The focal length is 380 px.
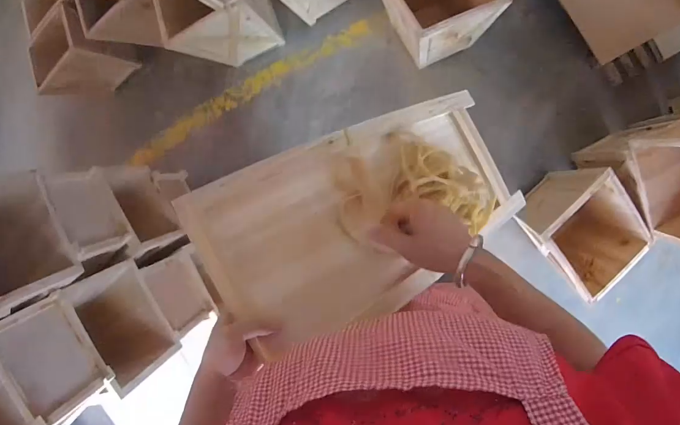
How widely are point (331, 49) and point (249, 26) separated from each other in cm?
32.6

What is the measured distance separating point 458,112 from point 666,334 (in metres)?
1.531

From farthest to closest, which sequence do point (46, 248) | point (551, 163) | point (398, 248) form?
point (551, 163)
point (46, 248)
point (398, 248)

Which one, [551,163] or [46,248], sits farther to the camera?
[551,163]

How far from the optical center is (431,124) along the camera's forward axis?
52.5cm

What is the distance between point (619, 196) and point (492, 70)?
60.1 centimetres

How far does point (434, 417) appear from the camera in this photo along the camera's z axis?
7.62 inches

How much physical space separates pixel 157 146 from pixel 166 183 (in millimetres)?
399

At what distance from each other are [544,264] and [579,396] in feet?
3.839

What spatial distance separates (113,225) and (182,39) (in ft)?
1.744

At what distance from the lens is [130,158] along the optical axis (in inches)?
54.44

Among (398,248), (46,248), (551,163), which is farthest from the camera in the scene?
(551,163)

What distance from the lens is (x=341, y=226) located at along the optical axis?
0.457m

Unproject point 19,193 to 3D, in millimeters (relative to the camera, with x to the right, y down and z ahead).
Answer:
(-623, -54, 535)

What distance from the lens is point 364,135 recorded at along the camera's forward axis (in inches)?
19.18

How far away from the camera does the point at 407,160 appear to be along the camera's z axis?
48.7 centimetres

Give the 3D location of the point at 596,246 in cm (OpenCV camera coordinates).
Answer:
(73.0, 8.2, 89.0)

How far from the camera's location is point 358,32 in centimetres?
119.2

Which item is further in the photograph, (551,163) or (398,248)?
(551,163)

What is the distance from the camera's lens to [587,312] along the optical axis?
1245 millimetres

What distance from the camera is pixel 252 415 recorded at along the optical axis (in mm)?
221

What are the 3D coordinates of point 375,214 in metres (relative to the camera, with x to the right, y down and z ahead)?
(0.044, 0.003, 0.471)
